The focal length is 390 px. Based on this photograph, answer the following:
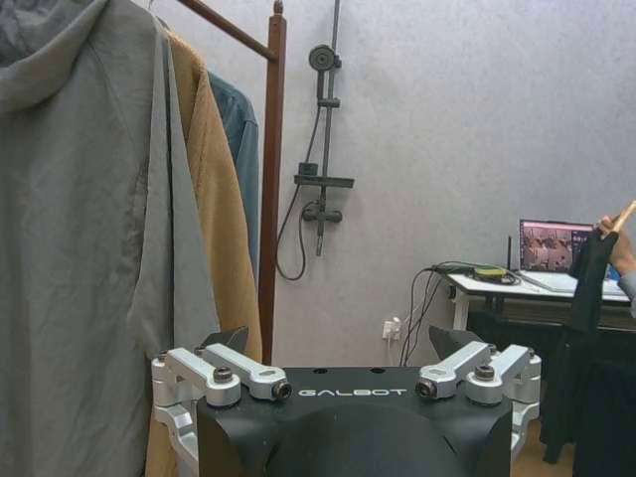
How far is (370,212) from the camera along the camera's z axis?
1.904 metres

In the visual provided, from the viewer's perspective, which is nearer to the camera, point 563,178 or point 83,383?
point 83,383

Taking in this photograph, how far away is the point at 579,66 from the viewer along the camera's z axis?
1788mm

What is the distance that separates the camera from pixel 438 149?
6.093 ft

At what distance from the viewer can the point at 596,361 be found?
1.192m

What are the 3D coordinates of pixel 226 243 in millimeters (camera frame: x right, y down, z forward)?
(-134, 0, 562)

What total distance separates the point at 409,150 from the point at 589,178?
0.862 meters

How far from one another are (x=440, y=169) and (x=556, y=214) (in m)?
0.596

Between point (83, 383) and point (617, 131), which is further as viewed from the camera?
point (617, 131)

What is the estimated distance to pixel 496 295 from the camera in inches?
55.99

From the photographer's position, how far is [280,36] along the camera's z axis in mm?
1024

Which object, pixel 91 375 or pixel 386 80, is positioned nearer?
pixel 91 375

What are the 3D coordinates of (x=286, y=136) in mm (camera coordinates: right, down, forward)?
(-159, -515, 1875)

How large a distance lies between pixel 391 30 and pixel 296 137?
2.151 ft

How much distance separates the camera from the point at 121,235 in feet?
1.721

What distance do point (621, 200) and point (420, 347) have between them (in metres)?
1.175

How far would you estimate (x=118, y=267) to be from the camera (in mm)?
531
